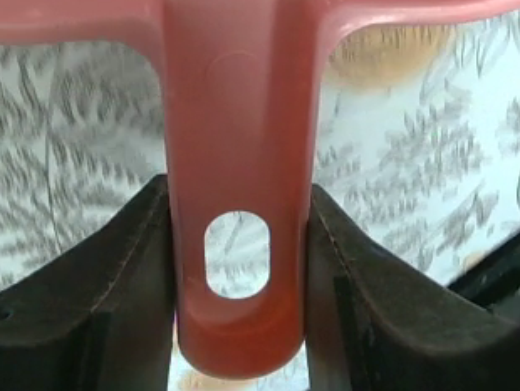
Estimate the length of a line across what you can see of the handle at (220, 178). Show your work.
Real size ≈ 2.6 cm
Edges: (169, 180), (308, 176)
Apparent size = √((308 - 169)² + (180 - 176)²) = 139 px
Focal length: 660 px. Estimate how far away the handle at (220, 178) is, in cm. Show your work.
Distance = focal length × real size / apparent size = 660 × 2.6 / 139 = 12.3 cm
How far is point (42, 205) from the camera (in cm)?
19.4
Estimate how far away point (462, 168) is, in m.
0.213
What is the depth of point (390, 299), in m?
0.082
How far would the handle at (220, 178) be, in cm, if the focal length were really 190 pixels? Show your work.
Distance = focal length × real size / apparent size = 190 × 2.6 / 139 = 3.6 cm
